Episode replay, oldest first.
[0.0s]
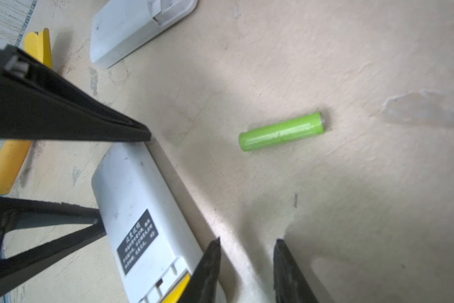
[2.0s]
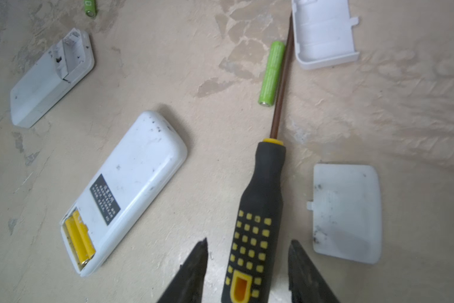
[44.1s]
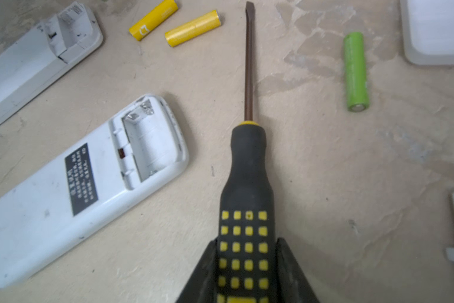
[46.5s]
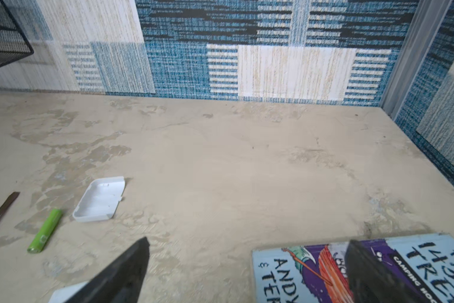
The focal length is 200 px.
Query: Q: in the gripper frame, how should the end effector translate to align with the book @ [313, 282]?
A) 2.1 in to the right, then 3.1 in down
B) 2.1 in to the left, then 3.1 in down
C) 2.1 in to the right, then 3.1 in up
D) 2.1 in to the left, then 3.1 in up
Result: A)
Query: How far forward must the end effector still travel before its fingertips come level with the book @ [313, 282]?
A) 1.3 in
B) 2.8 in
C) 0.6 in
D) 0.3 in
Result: A)
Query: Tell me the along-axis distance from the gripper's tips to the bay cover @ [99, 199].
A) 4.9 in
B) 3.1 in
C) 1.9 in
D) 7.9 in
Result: A)
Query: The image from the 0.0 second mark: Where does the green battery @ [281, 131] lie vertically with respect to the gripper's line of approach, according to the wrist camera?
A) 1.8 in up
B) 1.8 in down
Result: A)
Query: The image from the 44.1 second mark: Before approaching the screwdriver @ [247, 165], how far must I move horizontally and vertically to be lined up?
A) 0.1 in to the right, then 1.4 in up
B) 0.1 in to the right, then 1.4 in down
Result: A)
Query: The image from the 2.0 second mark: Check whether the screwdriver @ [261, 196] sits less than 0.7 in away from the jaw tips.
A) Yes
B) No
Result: B)
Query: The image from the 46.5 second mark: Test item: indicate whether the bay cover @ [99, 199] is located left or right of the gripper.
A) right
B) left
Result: B)
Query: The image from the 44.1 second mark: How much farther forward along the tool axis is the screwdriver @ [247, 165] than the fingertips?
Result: 0.7 in
